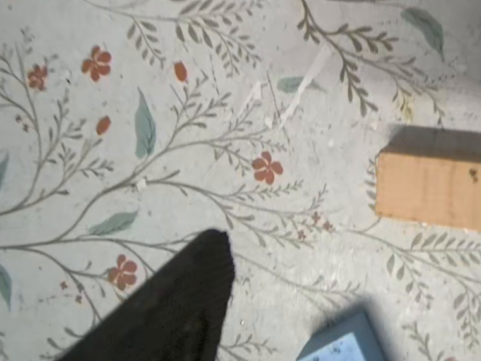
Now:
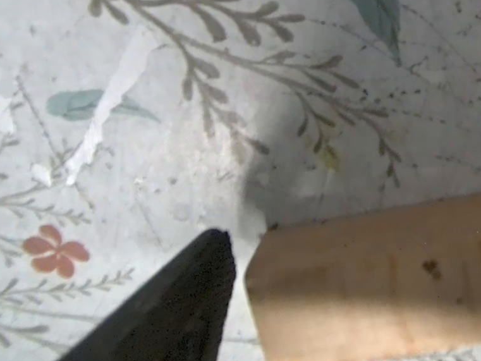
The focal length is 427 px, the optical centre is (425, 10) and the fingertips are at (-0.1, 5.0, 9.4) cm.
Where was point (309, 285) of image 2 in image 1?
[408, 167]
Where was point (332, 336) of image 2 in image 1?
[413, 200]
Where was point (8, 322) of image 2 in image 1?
[235, 212]
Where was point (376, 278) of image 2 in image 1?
[443, 172]
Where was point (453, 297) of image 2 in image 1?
out of view
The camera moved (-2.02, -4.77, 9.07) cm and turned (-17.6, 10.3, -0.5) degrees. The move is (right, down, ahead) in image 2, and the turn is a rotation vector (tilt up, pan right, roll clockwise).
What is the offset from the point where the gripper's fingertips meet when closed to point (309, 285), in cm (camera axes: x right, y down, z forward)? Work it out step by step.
In image 1: (408, 167)
Lens distortion: small
With the camera's turn undone = (408, 167) rotated by (17.6, -10.3, 0.5) degrees = (332, 30)
Shift in y = 30 - 285 = -255 px
Pixels from centre = 30 - 10 = 20 px
Depth = (focal length · move down - pixels from centre · move ahead) / shift = (427 · (-4.77) - 20 · 9.07) / (-255) = (-2036.79 - 181.4) / (-255) = -2218.19 / (-255) = 8.7 cm
Right of the camera ≈ -2.4 cm
Down from the camera ≈ 5.3 cm
From the fingertips = (right, down, depth) - fingertips = (-2.4, 5.3, 8.7) - (-0.1, 5.0, 9.4) = (-2.3, 0.3, -0.7) cm
Is that point where the fingertips would close? maybe
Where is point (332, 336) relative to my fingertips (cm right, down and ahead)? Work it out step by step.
In image 1: (413, 200)
Lens distortion: small
With the camera's turn undone = (413, 200) rotated by (17.6, -10.3, 0.5) degrees = (338, 59)
Shift in y = 59 - 336 = -277 px
Pixels from centre = 59 - 10 = 49 px
Depth = (focal length · move down - pixels from centre · move ahead) / shift = (427 · (-4.77) - 49 · 9.07) / (-277) = (-2036.79 - 444.43) / (-277) = -2481.22 / (-277) = 9.0 cm
Right of the camera ≈ -1.9 cm
Down from the camera ≈ 6.4 cm
From the fingertips = (right, down, depth) - fingertips = (-1.9, 6.4, 9.0) - (-0.1, 5.0, 9.4) = (-1.8, 1.4, -0.4) cm
Is that point where the fingertips would close? yes
